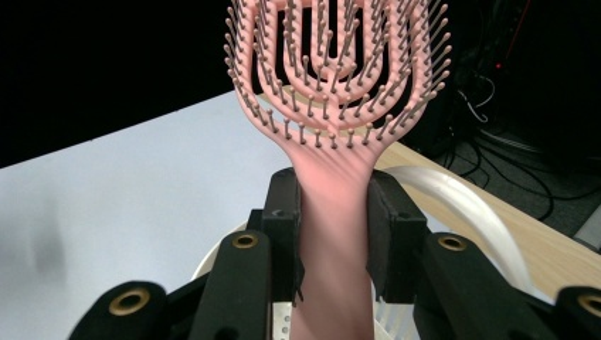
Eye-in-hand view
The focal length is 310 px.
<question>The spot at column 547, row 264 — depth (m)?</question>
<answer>0.262m.</answer>
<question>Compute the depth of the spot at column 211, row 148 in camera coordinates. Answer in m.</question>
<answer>0.411m.</answer>
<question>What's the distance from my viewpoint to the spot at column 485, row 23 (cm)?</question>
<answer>114.0cm.</answer>
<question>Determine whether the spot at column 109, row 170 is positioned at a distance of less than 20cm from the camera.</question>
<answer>No.</answer>
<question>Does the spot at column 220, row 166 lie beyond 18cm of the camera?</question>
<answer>Yes.</answer>
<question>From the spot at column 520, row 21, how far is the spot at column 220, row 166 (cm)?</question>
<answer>129.0cm.</answer>
